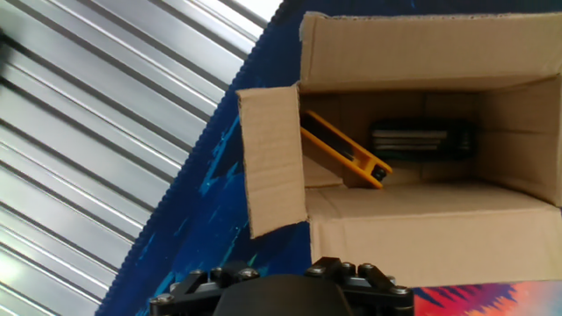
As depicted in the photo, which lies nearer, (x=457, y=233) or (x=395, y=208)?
(x=457, y=233)

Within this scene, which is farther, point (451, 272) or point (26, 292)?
point (26, 292)

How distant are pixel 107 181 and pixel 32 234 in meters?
0.102

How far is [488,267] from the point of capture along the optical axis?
29.2cm

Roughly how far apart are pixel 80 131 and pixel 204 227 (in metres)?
0.170

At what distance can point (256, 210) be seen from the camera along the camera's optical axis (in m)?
0.272

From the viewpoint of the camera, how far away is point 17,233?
437 millimetres

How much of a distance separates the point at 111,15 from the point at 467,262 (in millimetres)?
415

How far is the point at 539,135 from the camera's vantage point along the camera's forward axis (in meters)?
0.336

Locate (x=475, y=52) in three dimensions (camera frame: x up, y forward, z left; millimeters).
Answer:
(79, 283, -136)

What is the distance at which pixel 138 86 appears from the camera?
43.0 centimetres

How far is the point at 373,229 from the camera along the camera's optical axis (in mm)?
305

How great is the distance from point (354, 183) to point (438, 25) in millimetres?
213

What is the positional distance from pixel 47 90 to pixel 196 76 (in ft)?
0.520

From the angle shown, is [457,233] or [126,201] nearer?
[457,233]

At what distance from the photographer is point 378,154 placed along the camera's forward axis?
0.430 meters

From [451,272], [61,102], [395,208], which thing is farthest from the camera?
[61,102]

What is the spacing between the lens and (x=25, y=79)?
0.424 meters

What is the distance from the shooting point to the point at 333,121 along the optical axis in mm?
437

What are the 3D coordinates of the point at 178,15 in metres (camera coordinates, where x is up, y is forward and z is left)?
(0.159, 0.427, 0.113)

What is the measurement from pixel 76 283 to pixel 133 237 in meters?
0.082

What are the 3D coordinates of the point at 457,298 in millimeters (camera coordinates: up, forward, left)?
(-156, 463, -201)

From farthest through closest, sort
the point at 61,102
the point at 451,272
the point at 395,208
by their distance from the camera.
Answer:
the point at 61,102
the point at 395,208
the point at 451,272
